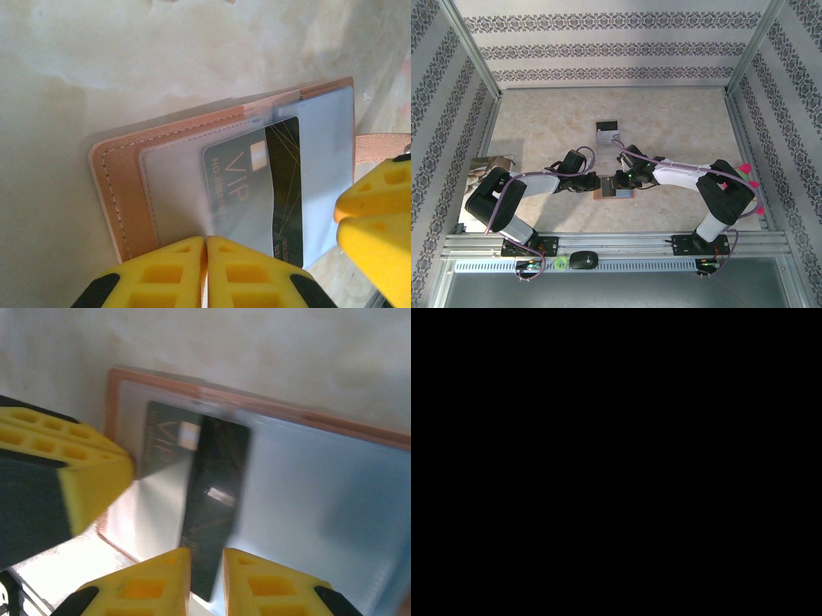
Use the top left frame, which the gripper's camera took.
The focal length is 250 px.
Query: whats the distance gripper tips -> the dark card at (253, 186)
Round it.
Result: Around 0.03 meters, I'd say.
